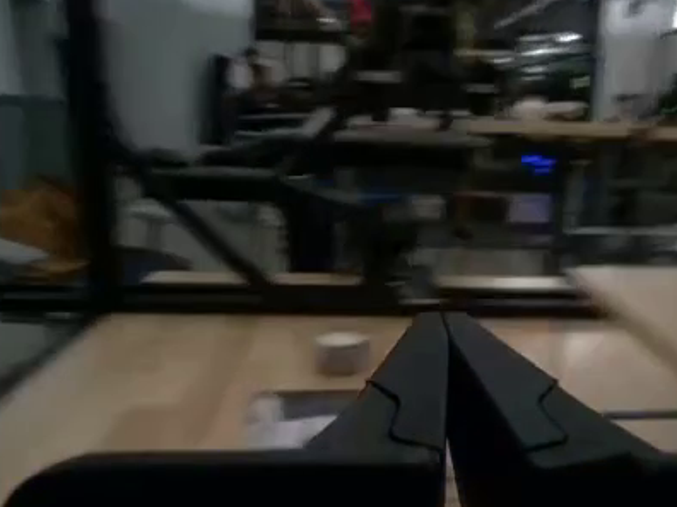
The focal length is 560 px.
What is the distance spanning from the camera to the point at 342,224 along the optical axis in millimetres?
778

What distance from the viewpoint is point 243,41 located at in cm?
478.1

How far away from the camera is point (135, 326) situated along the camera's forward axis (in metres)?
0.719

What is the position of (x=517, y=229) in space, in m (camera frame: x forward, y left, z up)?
(2.908, -0.960, 0.128)

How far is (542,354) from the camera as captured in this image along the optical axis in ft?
2.090

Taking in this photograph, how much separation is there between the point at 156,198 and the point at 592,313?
602mm

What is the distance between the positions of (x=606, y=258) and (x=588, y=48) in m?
2.734

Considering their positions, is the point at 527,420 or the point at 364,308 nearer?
the point at 527,420

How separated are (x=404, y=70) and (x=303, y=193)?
34.6 centimetres

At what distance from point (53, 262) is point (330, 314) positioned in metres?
1.196

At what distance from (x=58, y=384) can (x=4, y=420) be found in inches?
2.63

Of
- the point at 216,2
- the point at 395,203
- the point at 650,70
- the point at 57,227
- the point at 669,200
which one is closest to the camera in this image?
the point at 395,203

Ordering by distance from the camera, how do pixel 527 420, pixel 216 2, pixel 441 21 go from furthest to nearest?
pixel 216 2
pixel 441 21
pixel 527 420

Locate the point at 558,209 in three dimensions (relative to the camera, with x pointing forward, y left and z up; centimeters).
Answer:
(288.3, -117.9, 23.7)

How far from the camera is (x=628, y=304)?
0.385m

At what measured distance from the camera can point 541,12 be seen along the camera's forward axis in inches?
178.20

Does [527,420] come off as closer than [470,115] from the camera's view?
Yes

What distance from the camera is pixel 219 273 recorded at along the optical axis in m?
0.872

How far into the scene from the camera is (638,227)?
2.394 m

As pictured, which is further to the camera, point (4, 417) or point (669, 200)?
point (669, 200)

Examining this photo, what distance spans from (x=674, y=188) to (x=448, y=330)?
2.799m

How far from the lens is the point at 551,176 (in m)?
2.839

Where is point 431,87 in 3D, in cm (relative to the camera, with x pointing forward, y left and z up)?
(57.9, -10.0, 17.5)
